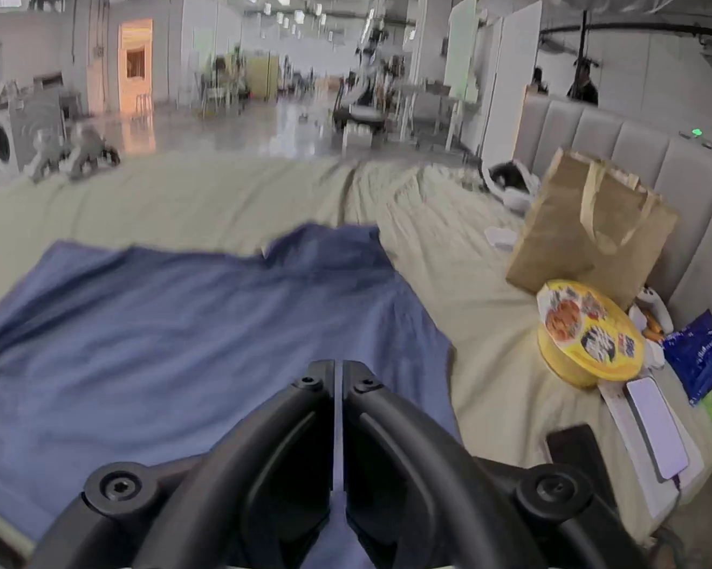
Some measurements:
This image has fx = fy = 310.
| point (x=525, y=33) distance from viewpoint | 182.3 cm. |
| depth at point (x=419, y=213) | 68.2 cm. |
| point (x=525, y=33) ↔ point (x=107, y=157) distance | 318.2 cm. |
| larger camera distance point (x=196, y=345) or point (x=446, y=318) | Point (x=446, y=318). |
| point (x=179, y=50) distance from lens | 443.1 cm. |
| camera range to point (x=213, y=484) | 5.0 cm. |
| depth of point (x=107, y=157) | 76.4 cm. |
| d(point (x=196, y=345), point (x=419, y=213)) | 54.2 cm. |
